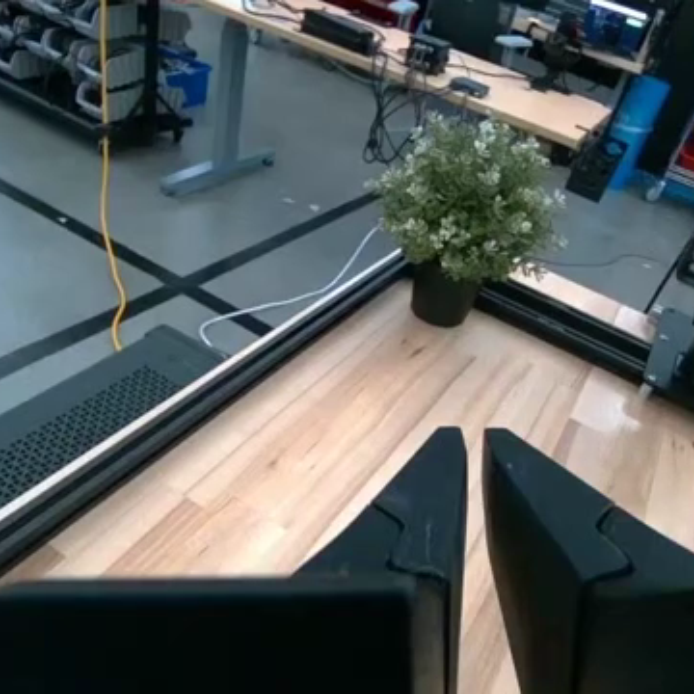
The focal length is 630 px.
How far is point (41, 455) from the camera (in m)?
0.624
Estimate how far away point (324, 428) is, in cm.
52.1
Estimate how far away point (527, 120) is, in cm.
191.1
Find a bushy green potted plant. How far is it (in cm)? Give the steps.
Position in the image: (467, 205)
Opposite edges: (439, 116), (496, 278)
Span in pixels = √((496 - 439)² + (278 - 116)²) = 172 px
Real span ≈ 17.1 cm
Depth = focal length × real span / span in pixels = 630 × 17.1 / 172 = 62.6 cm
